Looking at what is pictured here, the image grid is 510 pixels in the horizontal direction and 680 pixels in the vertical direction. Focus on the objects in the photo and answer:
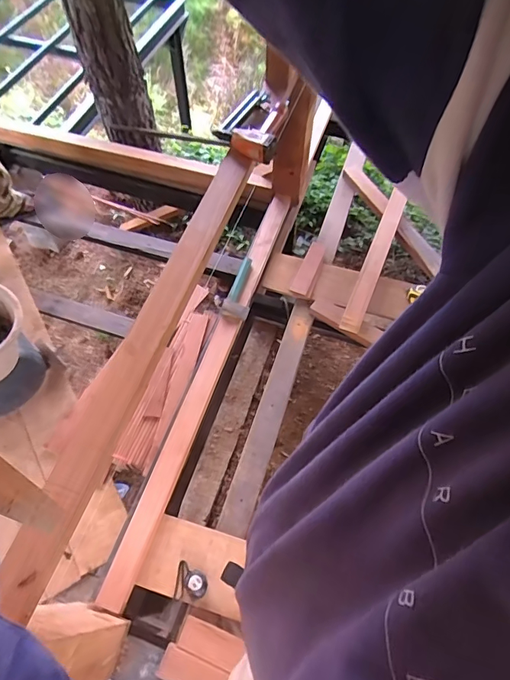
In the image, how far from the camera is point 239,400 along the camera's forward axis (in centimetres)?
240.0

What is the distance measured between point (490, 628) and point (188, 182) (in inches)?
91.31

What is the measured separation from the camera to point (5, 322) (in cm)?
124.6

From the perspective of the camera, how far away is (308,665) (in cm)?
24.8

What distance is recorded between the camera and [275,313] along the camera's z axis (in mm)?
1817

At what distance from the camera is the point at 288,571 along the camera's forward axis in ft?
0.963

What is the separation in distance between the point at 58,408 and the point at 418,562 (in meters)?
1.571

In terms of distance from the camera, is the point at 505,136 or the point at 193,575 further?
the point at 193,575

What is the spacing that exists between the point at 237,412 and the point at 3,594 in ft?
5.781

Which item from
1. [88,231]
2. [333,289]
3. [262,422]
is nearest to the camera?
[262,422]

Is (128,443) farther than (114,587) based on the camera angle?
Yes

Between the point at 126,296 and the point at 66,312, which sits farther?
the point at 126,296

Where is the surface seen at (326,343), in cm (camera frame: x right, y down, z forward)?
(42.5, 2.0, 260.6)

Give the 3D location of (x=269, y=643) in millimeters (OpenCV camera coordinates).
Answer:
(10, 208, 300)

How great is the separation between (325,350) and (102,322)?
1335 millimetres

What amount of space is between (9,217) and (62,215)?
0.886 ft

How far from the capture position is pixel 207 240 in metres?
1.102

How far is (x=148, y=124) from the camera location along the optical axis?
2.628 meters

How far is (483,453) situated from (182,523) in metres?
1.241

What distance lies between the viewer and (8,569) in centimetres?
63.7

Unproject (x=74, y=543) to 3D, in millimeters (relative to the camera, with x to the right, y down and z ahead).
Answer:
(-553, 623, 1338)

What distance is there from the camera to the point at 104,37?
226.4 cm

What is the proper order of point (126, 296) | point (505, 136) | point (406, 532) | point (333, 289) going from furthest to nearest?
point (126, 296)
point (333, 289)
point (406, 532)
point (505, 136)
